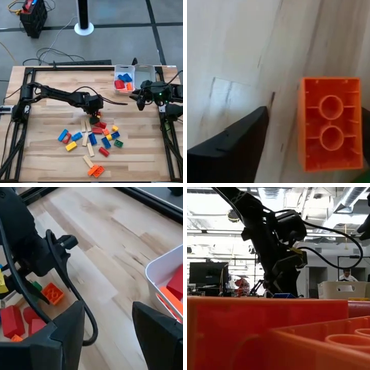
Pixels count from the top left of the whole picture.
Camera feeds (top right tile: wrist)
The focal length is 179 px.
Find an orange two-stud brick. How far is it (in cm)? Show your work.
Pixel: (331, 123)
Edge pixels: (328, 77), (331, 170)
Span in the image = √((331 − 328)² + (170 − 77)²) = 93 px
Physical span ≈ 4.2 cm
Depth = focal length × physical span / span in the image = 179 × 4.2 / 93 = 8.1 cm
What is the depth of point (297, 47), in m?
0.106
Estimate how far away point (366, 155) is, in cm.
9.1
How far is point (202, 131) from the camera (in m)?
0.096
